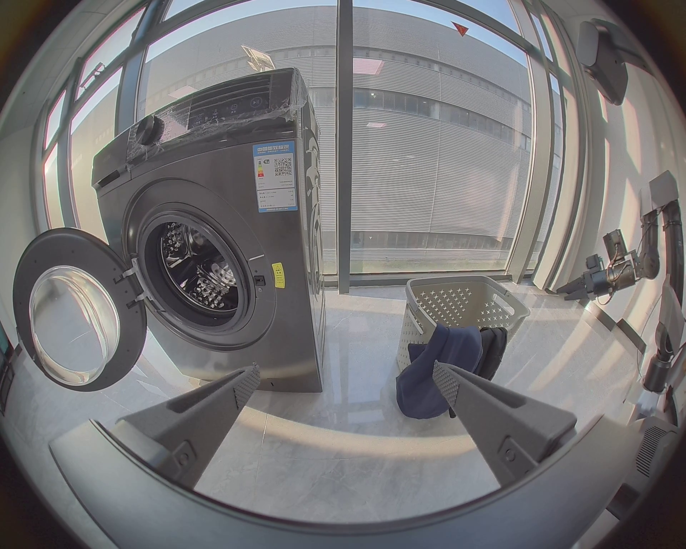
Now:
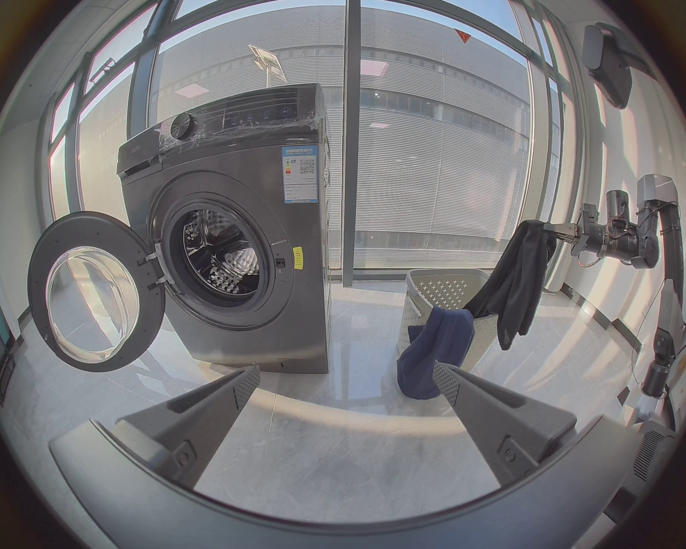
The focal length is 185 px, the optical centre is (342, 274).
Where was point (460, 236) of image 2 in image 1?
[461, 237]
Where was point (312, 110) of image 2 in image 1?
[287, 98]
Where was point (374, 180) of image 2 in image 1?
[371, 180]
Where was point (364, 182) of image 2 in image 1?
[361, 181]
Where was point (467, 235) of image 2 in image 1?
[468, 236]
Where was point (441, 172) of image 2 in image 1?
[440, 171]
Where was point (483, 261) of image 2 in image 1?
[484, 259]
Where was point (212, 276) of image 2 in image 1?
[198, 288]
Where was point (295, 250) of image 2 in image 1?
[274, 266]
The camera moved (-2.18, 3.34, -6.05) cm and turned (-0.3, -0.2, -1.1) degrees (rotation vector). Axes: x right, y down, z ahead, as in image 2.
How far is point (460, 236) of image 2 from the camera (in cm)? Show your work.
Match in image 1: (461, 237)
Lens distortion: too large to triangulate
Estimated depth ≈ 125.2 cm
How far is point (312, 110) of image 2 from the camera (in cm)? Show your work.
Match in image 1: (287, 98)
Lens distortion: too large to triangulate
Estimated depth ≈ 25.9 cm
